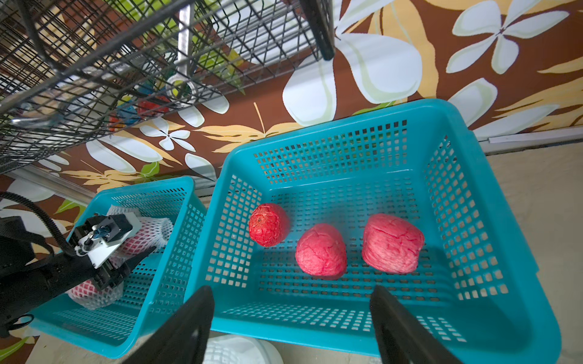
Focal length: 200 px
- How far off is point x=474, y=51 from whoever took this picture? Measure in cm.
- 23 cm
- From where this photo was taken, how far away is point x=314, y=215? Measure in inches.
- 14 in
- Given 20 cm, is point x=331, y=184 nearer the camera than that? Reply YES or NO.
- NO
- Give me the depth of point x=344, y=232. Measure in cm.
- 33 cm
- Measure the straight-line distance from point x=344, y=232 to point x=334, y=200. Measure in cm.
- 6 cm
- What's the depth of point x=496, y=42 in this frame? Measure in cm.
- 23 cm
